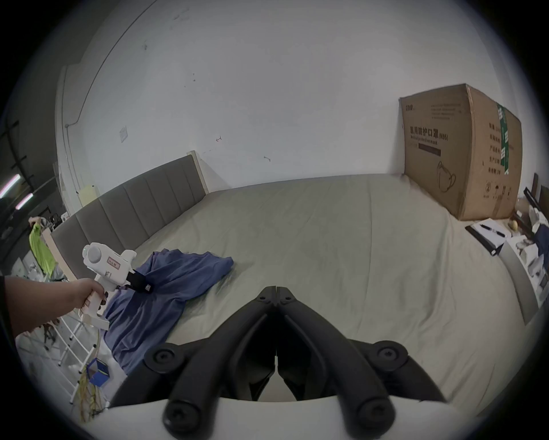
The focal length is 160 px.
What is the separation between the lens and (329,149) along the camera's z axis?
90.9 centimetres

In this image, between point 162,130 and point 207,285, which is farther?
point 162,130

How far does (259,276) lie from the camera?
1.248 ft

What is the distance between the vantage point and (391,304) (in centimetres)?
22.7

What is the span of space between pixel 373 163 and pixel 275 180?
2.197ft

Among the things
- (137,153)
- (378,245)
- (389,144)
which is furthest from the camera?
(137,153)

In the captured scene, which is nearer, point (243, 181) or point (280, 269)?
point (280, 269)

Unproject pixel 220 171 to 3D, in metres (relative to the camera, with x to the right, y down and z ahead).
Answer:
(-0.420, -0.382, 1.187)

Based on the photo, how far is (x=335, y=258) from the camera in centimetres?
37.5

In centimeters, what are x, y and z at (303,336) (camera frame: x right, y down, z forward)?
(1.3, 5.2, 6.1)

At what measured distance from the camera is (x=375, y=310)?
0.230 m

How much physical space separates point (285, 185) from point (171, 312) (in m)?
0.863

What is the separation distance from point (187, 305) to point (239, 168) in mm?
1000

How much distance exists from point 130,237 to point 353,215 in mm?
1062

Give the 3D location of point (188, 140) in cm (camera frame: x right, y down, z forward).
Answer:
(-70.2, -65.1, 110.9)

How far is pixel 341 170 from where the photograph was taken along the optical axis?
95.5 cm

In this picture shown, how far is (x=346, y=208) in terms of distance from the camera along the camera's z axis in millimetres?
575

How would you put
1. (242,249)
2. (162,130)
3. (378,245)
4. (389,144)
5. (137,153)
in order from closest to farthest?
(378,245) → (242,249) → (389,144) → (162,130) → (137,153)

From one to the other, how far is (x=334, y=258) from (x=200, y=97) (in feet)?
4.354

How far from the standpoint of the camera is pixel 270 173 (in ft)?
3.598

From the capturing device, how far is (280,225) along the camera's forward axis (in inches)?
22.24

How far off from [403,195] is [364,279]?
0.523 meters

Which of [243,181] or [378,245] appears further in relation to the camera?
[243,181]
